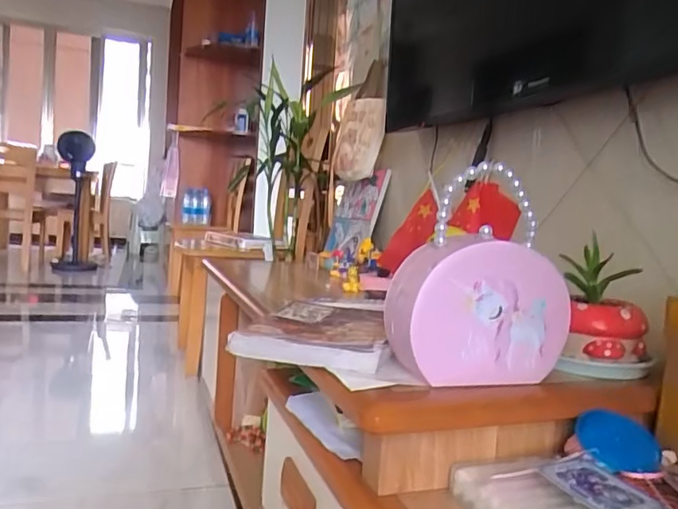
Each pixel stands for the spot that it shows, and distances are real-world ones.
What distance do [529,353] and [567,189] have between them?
435 mm

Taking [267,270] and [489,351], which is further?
[267,270]

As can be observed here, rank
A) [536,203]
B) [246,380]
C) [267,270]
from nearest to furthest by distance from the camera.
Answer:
[536,203] < [246,380] < [267,270]

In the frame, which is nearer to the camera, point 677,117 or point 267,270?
point 677,117

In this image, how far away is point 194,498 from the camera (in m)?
1.142

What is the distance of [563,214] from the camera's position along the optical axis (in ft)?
3.078

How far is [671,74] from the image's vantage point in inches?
30.04

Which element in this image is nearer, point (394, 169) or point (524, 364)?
point (524, 364)

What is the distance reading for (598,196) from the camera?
870mm

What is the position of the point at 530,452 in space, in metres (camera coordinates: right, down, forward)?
(0.195, 0.202, 0.578)

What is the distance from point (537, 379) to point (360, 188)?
1.178 meters

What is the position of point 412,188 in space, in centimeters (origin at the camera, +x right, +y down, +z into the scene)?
(21.1, -19.0, 162.1)

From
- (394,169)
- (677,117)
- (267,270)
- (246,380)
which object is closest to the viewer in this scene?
(677,117)

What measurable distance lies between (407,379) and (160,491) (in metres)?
0.795

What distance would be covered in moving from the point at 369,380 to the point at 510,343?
0.151 metres

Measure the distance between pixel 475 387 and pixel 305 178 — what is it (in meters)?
1.452

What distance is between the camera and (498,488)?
19.57 inches

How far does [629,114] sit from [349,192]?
108.0 centimetres

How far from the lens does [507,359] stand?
58.5 centimetres

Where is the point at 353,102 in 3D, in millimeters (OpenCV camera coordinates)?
(45, -463, 1730)

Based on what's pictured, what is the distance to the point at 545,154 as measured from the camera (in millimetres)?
994

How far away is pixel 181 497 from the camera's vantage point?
1.140 metres

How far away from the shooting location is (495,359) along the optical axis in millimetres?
576
